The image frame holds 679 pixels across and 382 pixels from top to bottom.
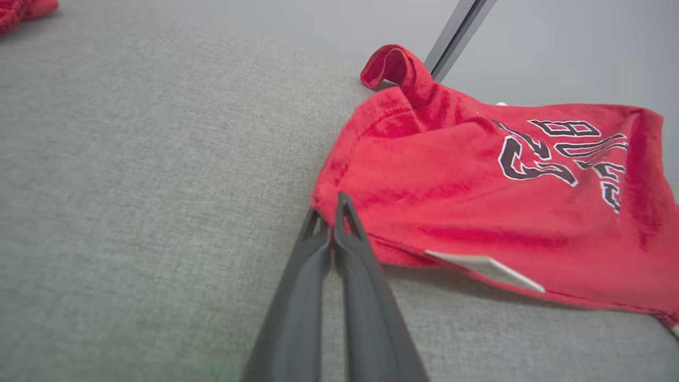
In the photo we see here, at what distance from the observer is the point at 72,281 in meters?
0.092

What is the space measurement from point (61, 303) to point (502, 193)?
23.4 cm

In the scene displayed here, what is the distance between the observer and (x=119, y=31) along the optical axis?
19.8cm

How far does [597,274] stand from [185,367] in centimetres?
22.9

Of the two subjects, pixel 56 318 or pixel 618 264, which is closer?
pixel 56 318

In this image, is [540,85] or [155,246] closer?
[155,246]

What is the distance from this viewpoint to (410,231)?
0.136m

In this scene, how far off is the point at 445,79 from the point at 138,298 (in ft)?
2.189

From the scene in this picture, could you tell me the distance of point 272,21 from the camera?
0.536 meters

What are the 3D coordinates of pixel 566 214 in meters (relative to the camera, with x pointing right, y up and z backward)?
(0.162, -0.021, -0.177)

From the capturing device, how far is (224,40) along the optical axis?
9.30 inches

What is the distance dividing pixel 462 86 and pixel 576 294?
569 millimetres

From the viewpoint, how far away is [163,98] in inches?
6.31

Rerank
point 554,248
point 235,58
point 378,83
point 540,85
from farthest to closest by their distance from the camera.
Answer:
point 540,85 → point 378,83 → point 235,58 → point 554,248

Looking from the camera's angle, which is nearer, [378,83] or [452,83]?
[378,83]

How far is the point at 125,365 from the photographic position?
8.3cm

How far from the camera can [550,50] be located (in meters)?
0.526

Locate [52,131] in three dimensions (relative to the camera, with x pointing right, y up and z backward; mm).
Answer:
(-145, 27, -125)

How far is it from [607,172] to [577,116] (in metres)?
0.118

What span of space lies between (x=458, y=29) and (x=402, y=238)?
571 mm

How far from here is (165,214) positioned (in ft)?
0.381

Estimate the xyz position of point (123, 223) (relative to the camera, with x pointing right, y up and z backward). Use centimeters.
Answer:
(-9.2, -1.7, -10.9)

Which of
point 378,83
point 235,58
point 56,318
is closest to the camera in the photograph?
point 56,318
